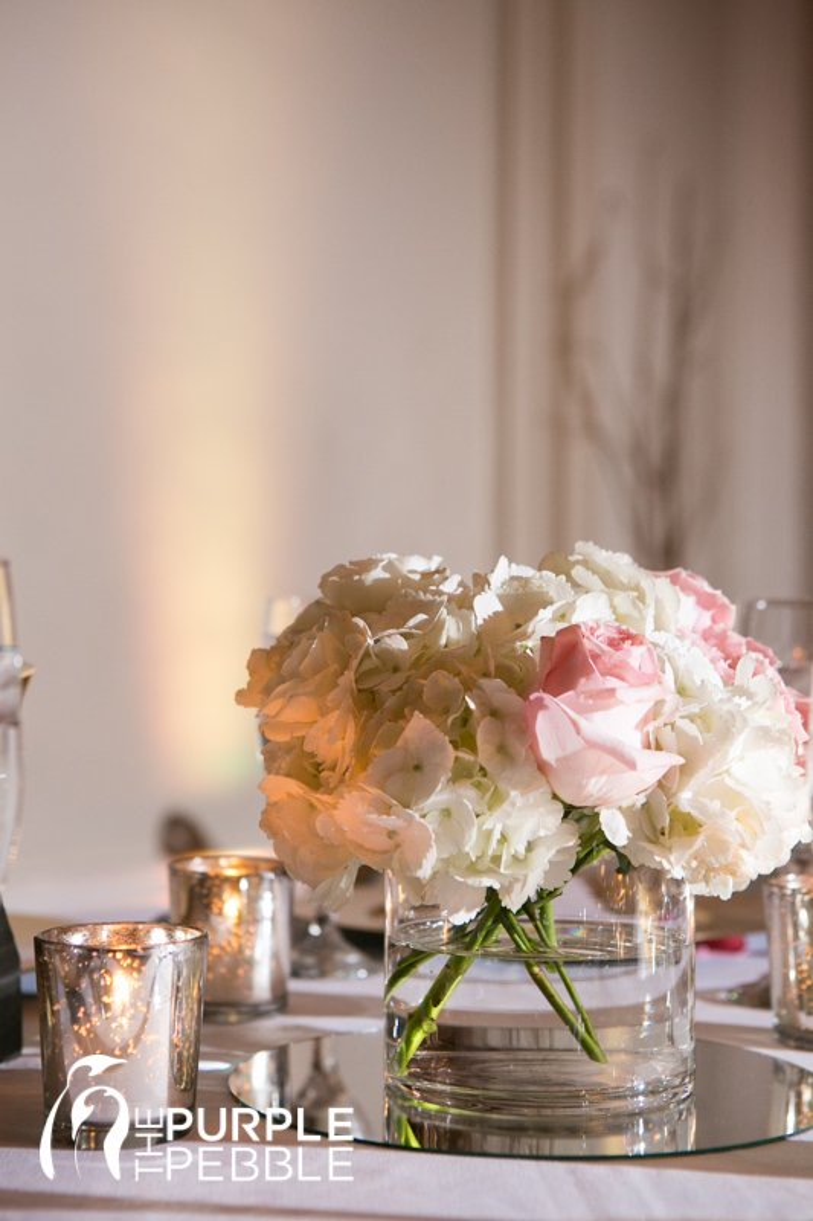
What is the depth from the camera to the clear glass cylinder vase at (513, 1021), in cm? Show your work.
Opposite edges: (385, 1000), (693, 1000)
Physical span across the view ≈ 12.3 cm
Apparent span = 693 − 385 = 308 px
Focal length ≈ 2560 px
Depth = focal length × physical span ÷ apparent span = 2560 × 12.3 ÷ 308 = 102.2 cm
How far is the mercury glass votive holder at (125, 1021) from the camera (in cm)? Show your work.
Opposite edges: (100, 924), (100, 1147)
Physical span across the view ≈ 8.6 cm
Apparent span = 1147 − 924 = 223 px
Depth = focal length × physical span ÷ apparent span = 2560 × 8.6 ÷ 223 = 98.7 cm
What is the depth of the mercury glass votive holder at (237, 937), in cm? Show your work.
Opposite edges: (227, 852), (227, 1023)
Physical span across the view ≈ 8.1 cm
Apparent span = 1023 − 852 = 171 px
Depth = focal length × physical span ÷ apparent span = 2560 × 8.1 ÷ 171 = 121.3 cm
